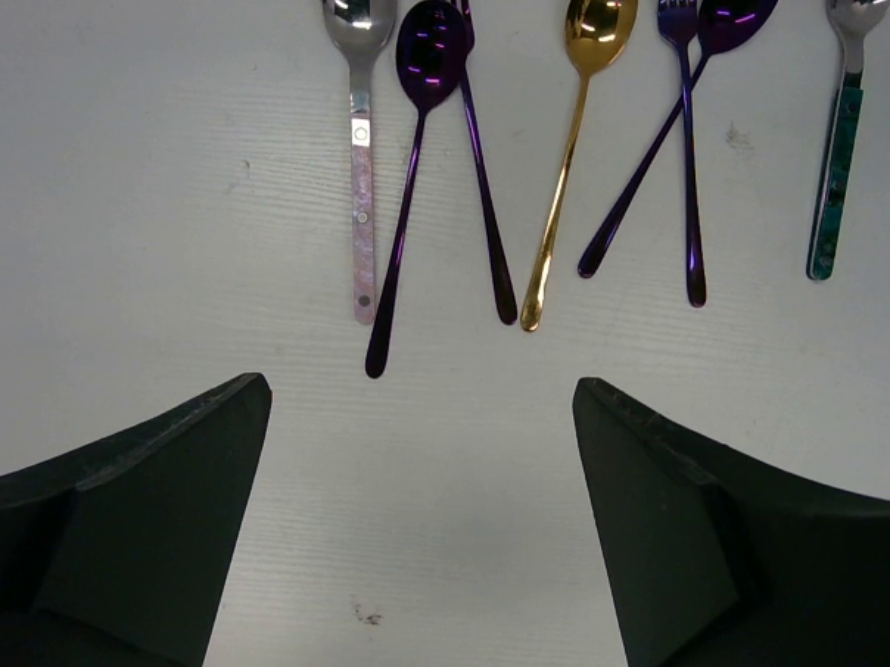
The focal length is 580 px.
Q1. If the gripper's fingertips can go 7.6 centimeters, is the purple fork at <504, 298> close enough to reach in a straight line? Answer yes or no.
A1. no

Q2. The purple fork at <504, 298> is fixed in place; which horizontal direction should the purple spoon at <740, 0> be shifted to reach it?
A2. left

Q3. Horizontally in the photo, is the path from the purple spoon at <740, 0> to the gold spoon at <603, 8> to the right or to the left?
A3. left

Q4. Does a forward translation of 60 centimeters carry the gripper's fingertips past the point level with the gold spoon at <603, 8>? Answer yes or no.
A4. yes

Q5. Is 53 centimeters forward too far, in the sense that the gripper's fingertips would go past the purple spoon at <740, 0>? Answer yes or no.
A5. yes

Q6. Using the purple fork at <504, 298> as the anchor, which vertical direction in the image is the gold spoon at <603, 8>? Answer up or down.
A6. up

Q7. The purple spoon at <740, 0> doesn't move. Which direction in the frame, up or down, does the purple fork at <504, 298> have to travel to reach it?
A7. up

